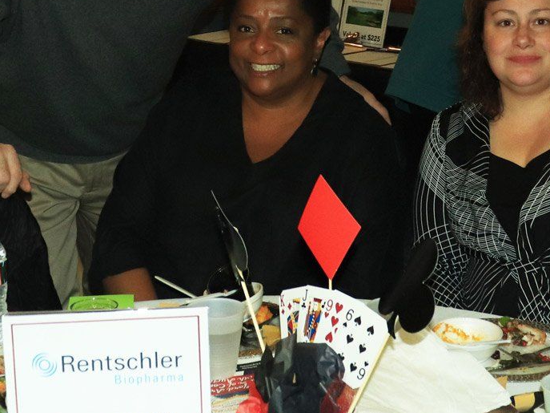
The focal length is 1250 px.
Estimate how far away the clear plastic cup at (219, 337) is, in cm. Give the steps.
Endpoints: (204, 297), (231, 375)
Physical size ≈ 11.7 cm
Size in the image = √((231 − 204)² + (375 − 297)²) = 83 px
Distance = focal length × physical size ÷ size in the image = 1250 × 11.7 ÷ 83 = 176.2 cm
